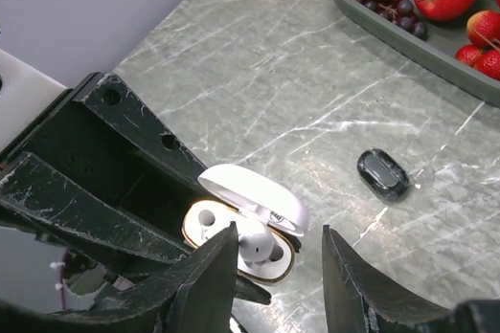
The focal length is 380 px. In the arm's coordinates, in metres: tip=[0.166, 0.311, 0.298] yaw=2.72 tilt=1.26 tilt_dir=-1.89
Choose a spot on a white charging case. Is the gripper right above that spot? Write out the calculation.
White charging case: pixel (249, 194)
Going straight down, the gripper lands at: (299, 251)
Offset right in the picture ≈ -0.013 m
Offset up in the picture ≈ 0.018 m
Picture right, in the arm's axes = (cos(yaw), sin(yaw)) = (cos(2.72), sin(2.72)) = (-0.912, 0.409)
Picture up, in the arm's axes = (-sin(yaw), cos(yaw)) = (-0.409, -0.912)
Move = offset right × picture right + offset up × picture up = -0.013 × (-0.912, 0.409) + 0.018 × (-0.409, -0.912) = (0.004, -0.022) m
New position = tip + move = (0.166, 0.311) + (0.004, -0.022) = (0.170, 0.289) m
Distance to move = √(0.004² + (-0.022)²) = 0.022 m
Lined up (within 0.02 m)? 0.022 ≥ 0.02, so no
